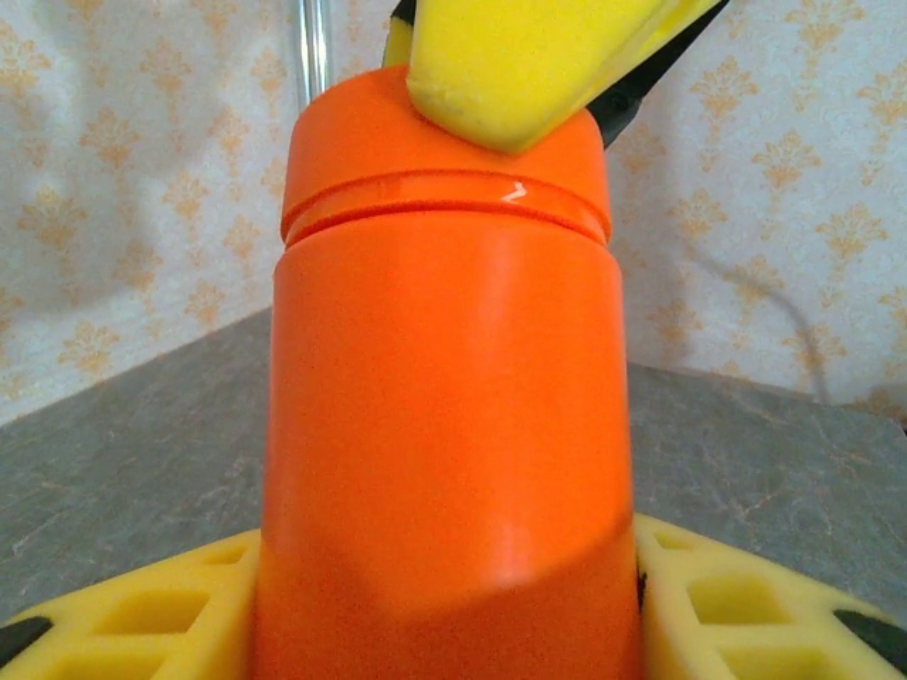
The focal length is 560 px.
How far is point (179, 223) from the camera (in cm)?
59.9
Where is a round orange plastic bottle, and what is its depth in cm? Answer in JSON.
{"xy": [447, 425], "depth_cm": 5.9}
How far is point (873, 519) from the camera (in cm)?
39.7
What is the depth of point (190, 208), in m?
0.61
